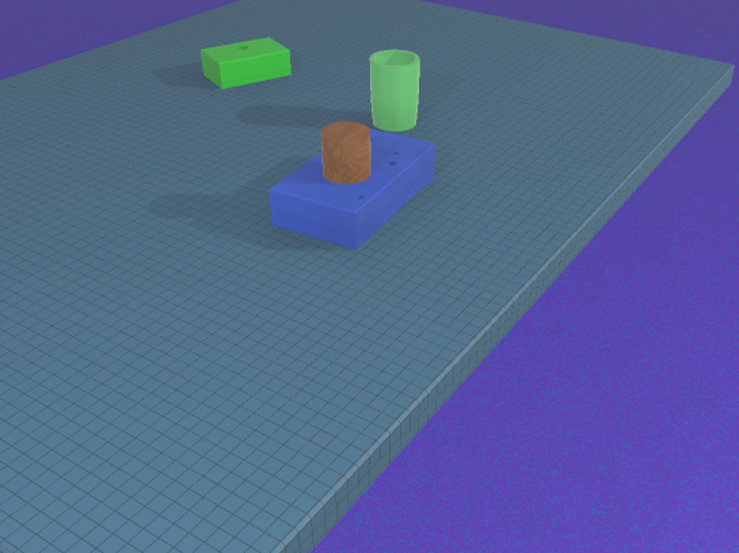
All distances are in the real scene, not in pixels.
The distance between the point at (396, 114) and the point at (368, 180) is 185 millimeters.
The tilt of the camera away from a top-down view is 56 deg.
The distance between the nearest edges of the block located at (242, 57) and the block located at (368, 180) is 243 millimeters.
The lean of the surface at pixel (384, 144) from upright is 90 deg.
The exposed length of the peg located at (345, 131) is 40 millimeters.
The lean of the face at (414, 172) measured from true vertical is 1 deg.
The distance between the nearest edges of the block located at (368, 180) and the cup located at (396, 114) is 72 millimeters.
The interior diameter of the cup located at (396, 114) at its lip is 44 millimeters.
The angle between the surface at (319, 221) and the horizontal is 90 deg.
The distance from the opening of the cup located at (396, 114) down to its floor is 71 millimeters.
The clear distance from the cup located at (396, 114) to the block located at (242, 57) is 164 millimeters.
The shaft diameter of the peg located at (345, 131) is 42 millimeters.
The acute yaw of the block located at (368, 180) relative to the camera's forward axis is 30 deg.
